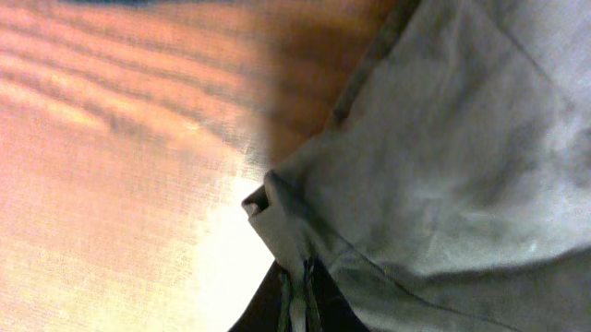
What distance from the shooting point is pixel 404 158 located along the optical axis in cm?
11.8

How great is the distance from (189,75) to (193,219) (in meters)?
0.061

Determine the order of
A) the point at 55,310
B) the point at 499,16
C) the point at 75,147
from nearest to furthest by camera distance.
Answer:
the point at 499,16 < the point at 75,147 < the point at 55,310

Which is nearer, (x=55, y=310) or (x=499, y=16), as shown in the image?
(x=499, y=16)

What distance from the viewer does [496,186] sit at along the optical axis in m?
0.114

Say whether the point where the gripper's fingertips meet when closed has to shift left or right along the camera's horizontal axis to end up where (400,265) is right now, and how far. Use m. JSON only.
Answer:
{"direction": "right", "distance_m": 0.044}

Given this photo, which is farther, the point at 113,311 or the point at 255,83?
the point at 113,311

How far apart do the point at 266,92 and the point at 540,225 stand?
0.118 meters

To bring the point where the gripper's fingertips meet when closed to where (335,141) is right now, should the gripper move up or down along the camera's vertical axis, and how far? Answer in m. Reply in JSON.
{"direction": "up", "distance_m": 0.044}

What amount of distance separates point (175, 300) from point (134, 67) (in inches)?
4.18

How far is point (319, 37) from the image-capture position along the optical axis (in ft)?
0.358

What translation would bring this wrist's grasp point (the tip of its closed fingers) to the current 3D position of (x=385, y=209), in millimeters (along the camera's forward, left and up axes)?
(27, -37, 16)

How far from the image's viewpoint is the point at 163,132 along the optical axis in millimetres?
124

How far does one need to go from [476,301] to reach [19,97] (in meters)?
0.216

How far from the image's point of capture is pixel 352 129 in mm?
118

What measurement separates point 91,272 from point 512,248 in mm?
190

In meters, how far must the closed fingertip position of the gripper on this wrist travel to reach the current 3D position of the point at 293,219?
0.026

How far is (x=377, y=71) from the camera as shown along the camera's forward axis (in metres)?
0.112

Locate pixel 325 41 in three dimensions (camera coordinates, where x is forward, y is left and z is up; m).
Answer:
(0.109, -0.010, 0.046)

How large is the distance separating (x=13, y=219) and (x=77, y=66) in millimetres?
83

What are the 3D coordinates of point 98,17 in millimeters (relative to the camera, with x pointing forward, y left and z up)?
(117, 79, 59)

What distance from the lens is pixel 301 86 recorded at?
11.4cm

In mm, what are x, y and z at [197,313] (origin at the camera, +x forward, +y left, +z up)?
(142, 48, -70)

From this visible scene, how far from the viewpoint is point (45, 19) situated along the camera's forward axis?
0.119 m

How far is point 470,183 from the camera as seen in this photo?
0.380 ft

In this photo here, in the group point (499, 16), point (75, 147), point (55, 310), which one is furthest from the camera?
point (55, 310)

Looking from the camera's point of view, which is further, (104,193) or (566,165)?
(104,193)
